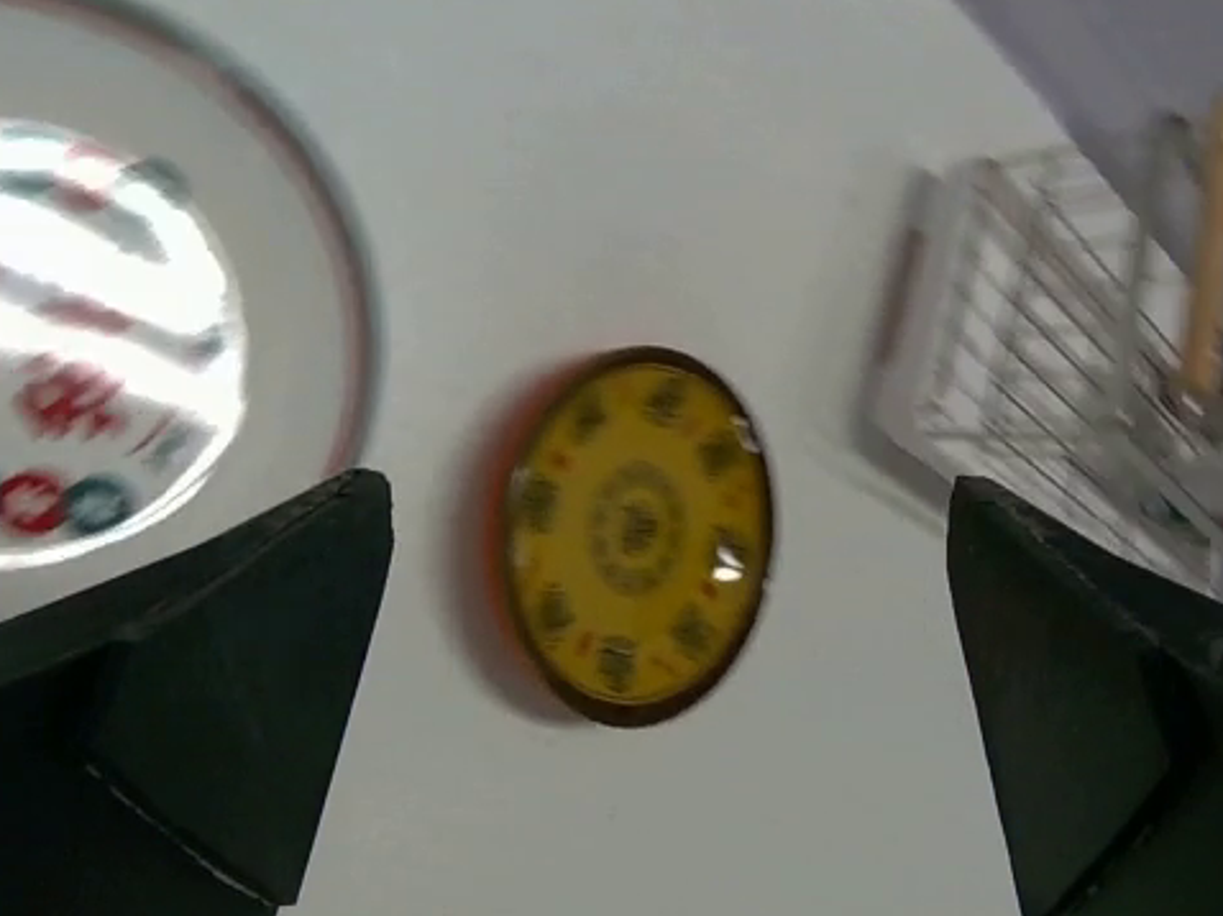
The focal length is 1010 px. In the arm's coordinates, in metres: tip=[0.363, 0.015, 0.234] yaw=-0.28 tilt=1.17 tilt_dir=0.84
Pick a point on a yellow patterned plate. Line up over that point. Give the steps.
Yellow patterned plate: at (635, 513)
Spot straight below the gripper: (172, 483)
Error right in the image: about 0.174 m
Error up in the image: about -0.011 m
Image right, in the arm's axes = (cos(yaw), sin(yaw)) = (cos(-0.28), sin(-0.28)) = (0.961, -0.276)
Image up, in the arm's axes = (-sin(yaw), cos(yaw)) = (0.276, 0.961)
Move = error right * image right + error up * image up = 0.174 * (0.961, -0.276) + (-0.011) * (0.276, 0.961) = (0.164, -0.059) m
Goal = tip + move = (0.363, 0.015) + (0.164, -0.059) = (0.527, -0.044) m
Length of the move = sqrt(0.164^2 + (-0.059)^2) = 0.174 m
Lined up before moving (within 0.02 m)? 0.174 >= 0.02, so no
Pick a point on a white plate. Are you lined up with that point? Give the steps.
White plate: at (136, 315)
Spot straight below the gripper: (172, 483)
Error right in the image: about -0.013 m
Error up in the image: about 0.050 m
Image right, in the arm's axes = (cos(yaw), sin(yaw)) = (cos(-0.28), sin(-0.28)) = (0.961, -0.276)
Image up, in the arm's axes = (-sin(yaw), cos(yaw)) = (0.276, 0.961)
Move = error right * image right + error up * image up = -0.013 * (0.961, -0.276) + 0.050 * (0.276, 0.961) = (0.001, 0.052) m
Goal = tip + move = (0.363, 0.015) + (0.001, 0.052) = (0.364, 0.067) m
Length of the move = sqrt(0.001^2 + 0.052^2) = 0.052 m
Lined up (within 0.02 m)? 0.052 >= 0.02, so no
